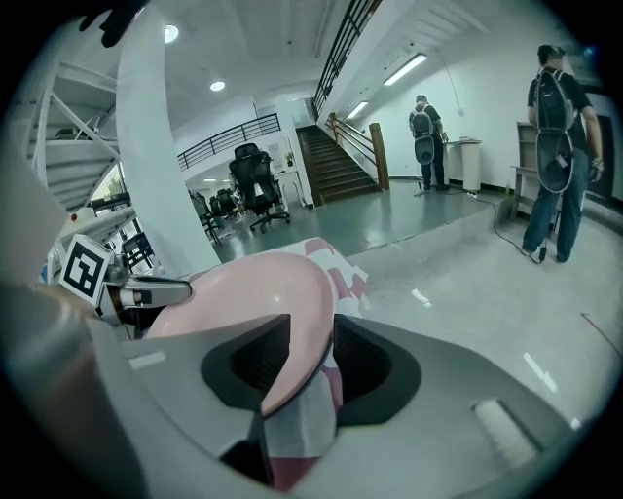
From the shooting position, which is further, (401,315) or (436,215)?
(436,215)

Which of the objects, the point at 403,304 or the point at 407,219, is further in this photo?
the point at 407,219

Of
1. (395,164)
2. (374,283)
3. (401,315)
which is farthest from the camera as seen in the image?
(395,164)

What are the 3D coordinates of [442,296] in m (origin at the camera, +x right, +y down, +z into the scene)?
(0.601, 0.249, 0.527)

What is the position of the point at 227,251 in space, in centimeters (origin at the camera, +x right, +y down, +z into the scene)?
(-108.8, 11.5, 171.9)

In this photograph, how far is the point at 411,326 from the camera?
0.470m

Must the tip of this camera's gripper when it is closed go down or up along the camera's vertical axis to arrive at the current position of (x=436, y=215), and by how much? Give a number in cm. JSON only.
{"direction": "up", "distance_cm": 31.0}

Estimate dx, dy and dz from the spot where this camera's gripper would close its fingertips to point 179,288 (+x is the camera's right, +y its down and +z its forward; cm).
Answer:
(-19.3, 1.6, 6.5)

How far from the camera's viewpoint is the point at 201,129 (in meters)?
4.354

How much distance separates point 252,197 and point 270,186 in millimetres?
272

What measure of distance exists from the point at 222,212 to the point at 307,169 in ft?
13.825

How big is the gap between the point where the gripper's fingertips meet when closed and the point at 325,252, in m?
0.190

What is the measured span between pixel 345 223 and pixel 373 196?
3.857 feet

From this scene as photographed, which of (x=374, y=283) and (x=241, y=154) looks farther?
(x=241, y=154)

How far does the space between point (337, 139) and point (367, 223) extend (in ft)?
12.258

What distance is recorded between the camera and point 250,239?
191.0 cm

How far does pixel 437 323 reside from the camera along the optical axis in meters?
0.436

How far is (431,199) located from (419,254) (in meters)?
1.344

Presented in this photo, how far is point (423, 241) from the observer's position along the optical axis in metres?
0.895

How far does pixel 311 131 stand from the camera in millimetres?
4972

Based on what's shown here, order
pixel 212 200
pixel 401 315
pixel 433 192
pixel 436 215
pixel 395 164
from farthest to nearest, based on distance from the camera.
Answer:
pixel 212 200 → pixel 395 164 → pixel 433 192 → pixel 436 215 → pixel 401 315

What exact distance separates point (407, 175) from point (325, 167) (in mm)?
2185

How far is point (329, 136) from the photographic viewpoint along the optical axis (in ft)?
14.402

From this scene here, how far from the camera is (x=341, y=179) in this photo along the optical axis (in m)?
2.900

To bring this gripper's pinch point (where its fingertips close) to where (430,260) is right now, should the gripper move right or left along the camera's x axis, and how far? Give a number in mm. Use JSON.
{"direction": "right", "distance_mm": 720}

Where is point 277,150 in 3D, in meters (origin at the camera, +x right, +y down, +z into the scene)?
(-1.419, -3.775, 5.355)

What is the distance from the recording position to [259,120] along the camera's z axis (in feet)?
15.967
